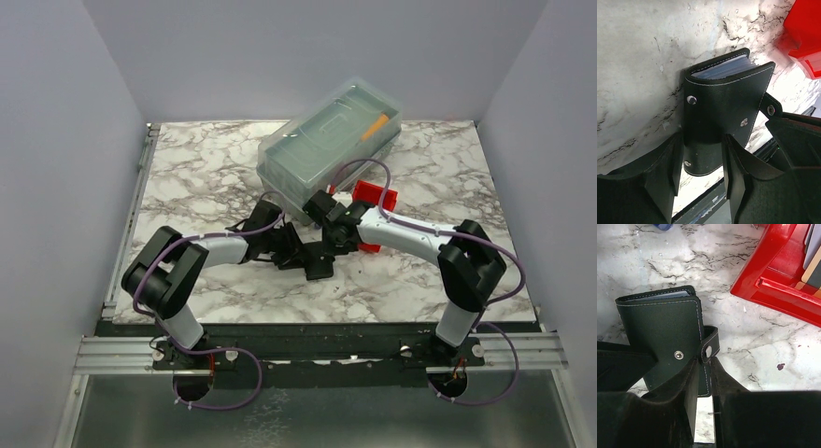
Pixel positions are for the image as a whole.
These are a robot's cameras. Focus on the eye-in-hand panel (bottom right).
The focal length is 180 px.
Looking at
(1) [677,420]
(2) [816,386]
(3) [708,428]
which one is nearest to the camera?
(1) [677,420]

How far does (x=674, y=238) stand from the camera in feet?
0.488

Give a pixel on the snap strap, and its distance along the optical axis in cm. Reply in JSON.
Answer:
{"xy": [710, 346], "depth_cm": 15.7}

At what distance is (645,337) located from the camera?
16.3 centimetres

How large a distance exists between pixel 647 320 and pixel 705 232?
86 mm

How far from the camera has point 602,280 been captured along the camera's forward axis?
16.8cm

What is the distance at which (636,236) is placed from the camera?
0.149m

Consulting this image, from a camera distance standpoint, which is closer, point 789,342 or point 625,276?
point 625,276

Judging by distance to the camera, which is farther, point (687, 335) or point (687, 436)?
point (687, 335)

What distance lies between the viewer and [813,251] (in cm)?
13.9

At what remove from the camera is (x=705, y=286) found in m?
0.164

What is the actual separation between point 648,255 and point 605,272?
0.143 feet

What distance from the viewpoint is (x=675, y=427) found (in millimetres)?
61

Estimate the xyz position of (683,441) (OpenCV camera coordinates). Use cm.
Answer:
(-1.1, 4.3, 7.4)

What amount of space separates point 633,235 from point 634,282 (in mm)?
38

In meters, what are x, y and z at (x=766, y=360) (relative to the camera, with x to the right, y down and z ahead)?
(0.062, 0.026, 0.196)

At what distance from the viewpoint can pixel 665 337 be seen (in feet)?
0.524

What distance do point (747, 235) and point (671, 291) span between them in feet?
0.256

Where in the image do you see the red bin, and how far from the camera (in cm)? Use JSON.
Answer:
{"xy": [781, 294], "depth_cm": 12.4}
